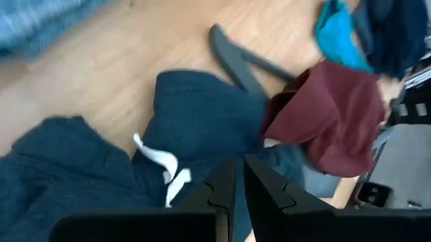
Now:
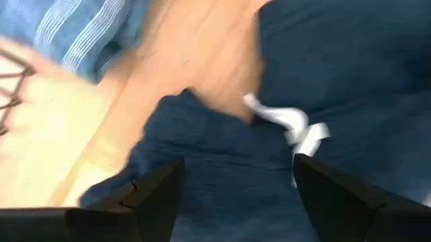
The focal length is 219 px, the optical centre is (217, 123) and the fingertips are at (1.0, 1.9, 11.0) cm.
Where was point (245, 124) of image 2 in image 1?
[128, 158]
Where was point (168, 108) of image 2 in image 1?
[59, 128]
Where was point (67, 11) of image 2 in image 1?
out of view
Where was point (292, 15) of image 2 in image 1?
[182, 85]
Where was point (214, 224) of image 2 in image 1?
out of view
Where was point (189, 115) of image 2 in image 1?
[80, 140]
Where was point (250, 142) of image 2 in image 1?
[130, 175]
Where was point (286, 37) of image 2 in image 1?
[176, 99]
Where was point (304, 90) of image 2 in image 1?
[181, 140]
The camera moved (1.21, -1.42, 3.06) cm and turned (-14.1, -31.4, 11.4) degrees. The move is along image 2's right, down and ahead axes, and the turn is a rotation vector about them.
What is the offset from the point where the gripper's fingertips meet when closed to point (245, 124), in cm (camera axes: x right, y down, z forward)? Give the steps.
Same point in image 1: (128, 158)
Lens distortion: small
Corrected for the turn = (128, 158) rotated by (14.1, 31.4, -11.4) degrees = (256, 106)
Parallax in y = 106 - 124 = -18 px
Pixels from centre = 106 - 123 = -17 px
Depth = (focal length × move down - pixels from centre × move ahead) / parallax = (219 × (-1.42) - (-17) × 3.06) / (-18) = (-310.98 - (-52.02)) / (-18) = -258.96 / (-18) = 14.4 cm
Right of the camera = (x - centre x) × depth / focal length = (245 - 217) × 14.4 / 219 = 1.8 cm
Down from the camera = (y - centre y) × depth / focal length = (124 - 123) × 14.4 / 219 = 0.1 cm
Offset = (right, down, depth) - fingertips = (1.8, 0.1, 14.4) - (1.0, 1.9, 11.0) = (0.8, -1.8, 3.4) cm
Would the fingertips close on that exact spot? no
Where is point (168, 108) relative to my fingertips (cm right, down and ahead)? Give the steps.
Same point in image 1: (59, 128)
Lens distortion: small
Corrected for the turn = (59, 128) rotated by (14.1, 31.4, -11.4) degrees = (197, 92)
Parallax in x = 197 - 168 = 29 px
Pixels from centre = 197 - 217 = -20 px
Depth = (focal length × move right - pixels from centre × move ahead) / parallax = (219 × 1.21 - (-20) × 3.06) / 29 = (264.99 - (-61.2)) / 29 = 326.19 / 29 = 11.2 cm
Right of the camera = (x - centre x) × depth / focal length = (168 - 217) × 11.2 / 219 = -2.5 cm
Down from the camera = (y - centre y) × depth / focal length = (108 - 123) × 11.2 / 219 = -0.8 cm
Offset = (right, down, depth) - fingertips = (-2.5, -0.8, 11.2) - (1.0, 1.9, 11.0) = (-3.5, -2.7, 0.2) cm
Would the fingertips close on that exact spot? no
